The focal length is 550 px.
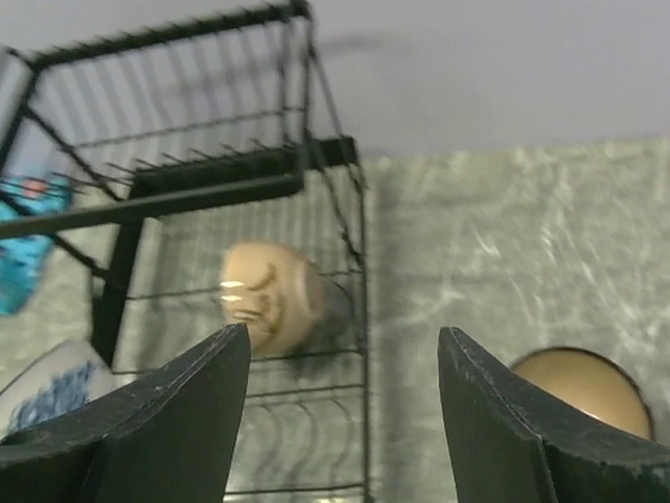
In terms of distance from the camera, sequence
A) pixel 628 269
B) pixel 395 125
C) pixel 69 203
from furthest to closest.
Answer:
pixel 69 203, pixel 395 125, pixel 628 269

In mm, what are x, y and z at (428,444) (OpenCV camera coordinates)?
(86, 178, 497)

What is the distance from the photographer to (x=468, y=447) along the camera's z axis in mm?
106

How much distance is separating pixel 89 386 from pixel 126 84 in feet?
1.352

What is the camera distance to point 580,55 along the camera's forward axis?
0.544 metres

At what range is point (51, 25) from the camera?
0.585m

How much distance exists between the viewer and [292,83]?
0.611 metres

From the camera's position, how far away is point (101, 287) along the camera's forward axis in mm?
603

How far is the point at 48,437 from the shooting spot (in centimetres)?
7.6

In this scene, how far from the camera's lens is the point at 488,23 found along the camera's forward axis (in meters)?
0.526

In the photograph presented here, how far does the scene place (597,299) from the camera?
0.530m

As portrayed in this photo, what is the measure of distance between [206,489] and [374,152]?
0.607 m

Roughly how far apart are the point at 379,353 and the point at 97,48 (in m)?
0.393

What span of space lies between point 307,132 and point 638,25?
345 millimetres

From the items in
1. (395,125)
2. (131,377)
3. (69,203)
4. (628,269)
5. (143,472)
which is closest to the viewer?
(143,472)

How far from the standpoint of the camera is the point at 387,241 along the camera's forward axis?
24.60 inches

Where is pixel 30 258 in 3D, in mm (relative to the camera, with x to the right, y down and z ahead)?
(-398, 10, 733)

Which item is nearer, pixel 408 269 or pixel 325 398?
pixel 325 398

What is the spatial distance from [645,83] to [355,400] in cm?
44.1

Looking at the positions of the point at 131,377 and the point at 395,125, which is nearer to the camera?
the point at 131,377

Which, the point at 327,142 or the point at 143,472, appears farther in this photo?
the point at 327,142

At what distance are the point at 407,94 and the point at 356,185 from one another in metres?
0.114

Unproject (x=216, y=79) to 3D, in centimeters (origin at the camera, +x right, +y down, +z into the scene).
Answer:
(-13.0, -19.0, 62.0)
